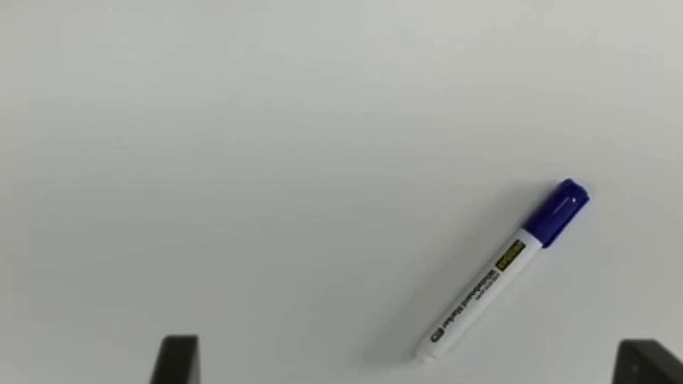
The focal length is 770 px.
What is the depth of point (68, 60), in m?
0.429
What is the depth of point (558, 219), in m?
0.428
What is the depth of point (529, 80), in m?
0.426
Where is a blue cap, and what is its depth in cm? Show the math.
Position in the image: (567, 199)
Endpoints: (534, 237), (579, 185)
Apparent span = sqrt((579 - 534)**2 + (237 - 185)**2) = 69 px
Real span ~ 3.7 cm
Depth = focal length * real span / apparent span = 770 * 3.7 / 69 = 41.3 cm
